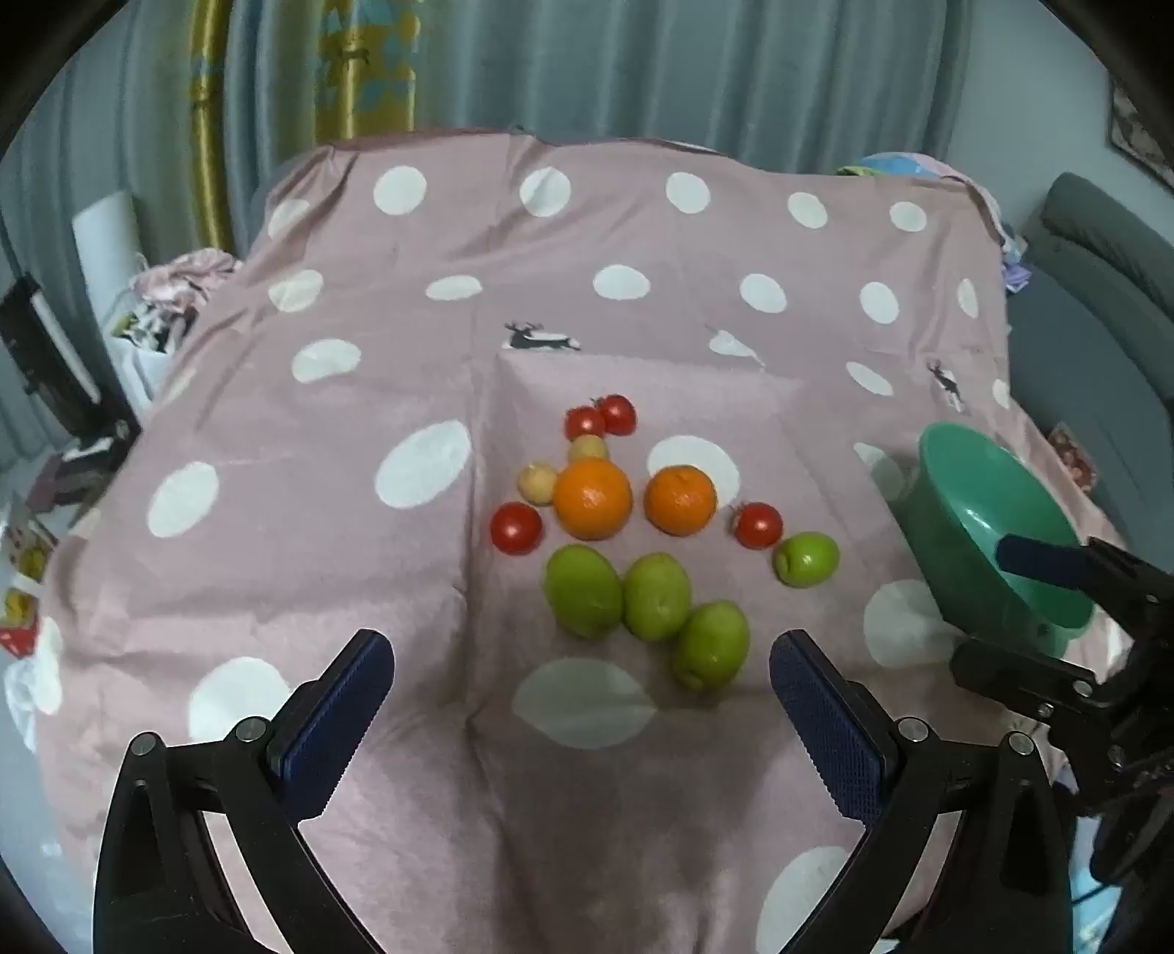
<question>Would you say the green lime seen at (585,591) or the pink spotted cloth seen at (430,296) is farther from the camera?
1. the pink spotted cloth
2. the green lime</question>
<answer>1</answer>
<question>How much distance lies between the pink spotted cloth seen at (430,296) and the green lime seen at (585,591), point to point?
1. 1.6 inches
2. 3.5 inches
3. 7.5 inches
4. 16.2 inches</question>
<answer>4</answer>
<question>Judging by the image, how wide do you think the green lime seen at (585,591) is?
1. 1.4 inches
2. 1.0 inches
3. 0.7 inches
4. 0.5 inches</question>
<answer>1</answer>
